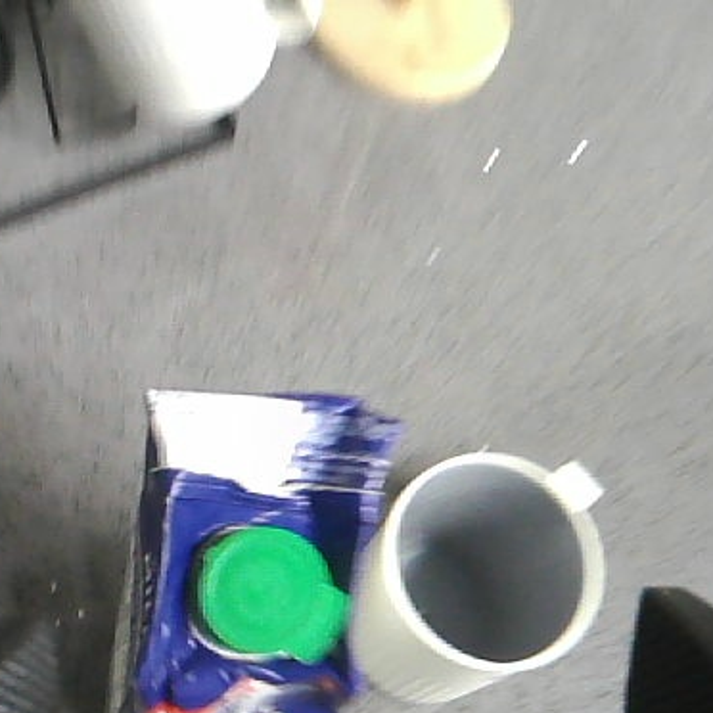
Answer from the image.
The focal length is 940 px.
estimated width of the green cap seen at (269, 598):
3.8 centimeters
